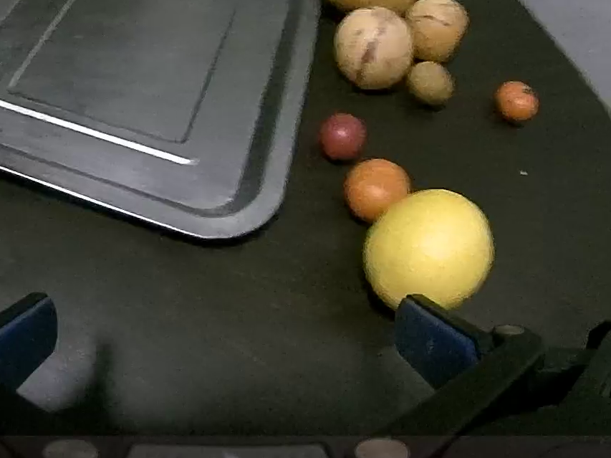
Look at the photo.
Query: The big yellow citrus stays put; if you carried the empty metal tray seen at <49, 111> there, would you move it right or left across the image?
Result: right
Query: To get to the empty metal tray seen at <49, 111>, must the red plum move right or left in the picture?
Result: left
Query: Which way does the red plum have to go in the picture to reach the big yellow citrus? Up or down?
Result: down
